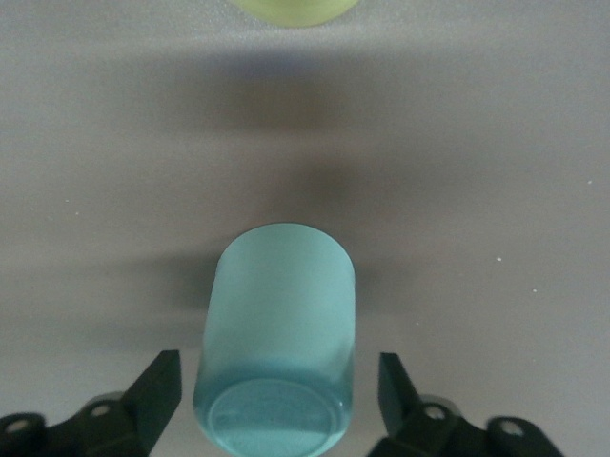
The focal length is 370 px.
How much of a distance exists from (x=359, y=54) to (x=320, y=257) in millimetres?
89

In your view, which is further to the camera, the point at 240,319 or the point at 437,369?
the point at 437,369

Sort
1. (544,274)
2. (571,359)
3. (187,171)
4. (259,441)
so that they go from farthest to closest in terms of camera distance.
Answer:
(571,359)
(544,274)
(187,171)
(259,441)

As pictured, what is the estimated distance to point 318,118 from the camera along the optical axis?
0.537 ft

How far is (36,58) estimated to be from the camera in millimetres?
151

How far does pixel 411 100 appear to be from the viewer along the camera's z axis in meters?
0.160

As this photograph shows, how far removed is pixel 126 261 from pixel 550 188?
219 mm

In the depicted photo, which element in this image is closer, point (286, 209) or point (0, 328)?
point (286, 209)

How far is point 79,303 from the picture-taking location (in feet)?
0.677

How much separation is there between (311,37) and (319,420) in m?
0.146

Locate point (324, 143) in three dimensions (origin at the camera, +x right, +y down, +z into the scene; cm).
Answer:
(0.8, -4.0, 16.8)

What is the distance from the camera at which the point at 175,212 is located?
183 mm

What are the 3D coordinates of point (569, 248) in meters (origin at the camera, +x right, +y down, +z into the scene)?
(0.139, 0.010, 0.194)

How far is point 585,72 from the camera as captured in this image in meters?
0.156

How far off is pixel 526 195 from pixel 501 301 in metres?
0.064

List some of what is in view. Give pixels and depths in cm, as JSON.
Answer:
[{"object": "mint cup", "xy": [277, 347], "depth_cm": 12.1}]

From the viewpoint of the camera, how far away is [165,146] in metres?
0.168

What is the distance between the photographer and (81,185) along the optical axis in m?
0.176
